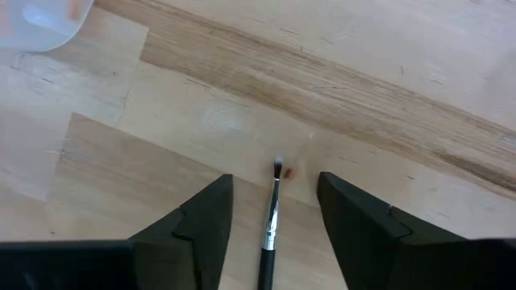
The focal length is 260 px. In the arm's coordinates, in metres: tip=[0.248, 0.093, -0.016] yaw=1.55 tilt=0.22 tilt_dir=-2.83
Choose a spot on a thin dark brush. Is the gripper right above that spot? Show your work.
Thin dark brush: at (271, 217)
Spot straight below the gripper: (281, 184)
Gap right in the picture ≈ -0.005 m
Gap up in the picture ≈ -0.015 m
Picture right, in the arm's axes = (cos(yaw), sin(yaw)) = (cos(1.55), sin(1.55)) = (0.021, 1.000)
Picture up, in the arm's axes = (-sin(yaw), cos(yaw)) = (-1.000, 0.021)
Move = gap right * picture right + gap up * picture up = -0.005 * (0.021, 1.000) + (-0.015) * (-1.000, 0.021) = (0.015, -0.005) m
New position = tip + move = (0.248, 0.093) + (0.015, -0.005) = (0.263, 0.088) m
Length of the move = sqrt(0.015^2 + (-0.005)^2) = 0.016 m
Lined up (within 0.02 m)? 0.016 < 0.02, so yes
